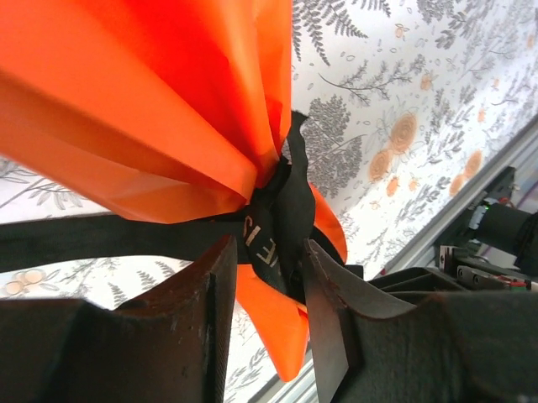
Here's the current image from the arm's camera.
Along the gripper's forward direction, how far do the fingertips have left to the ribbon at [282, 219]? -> 1.1 centimeters
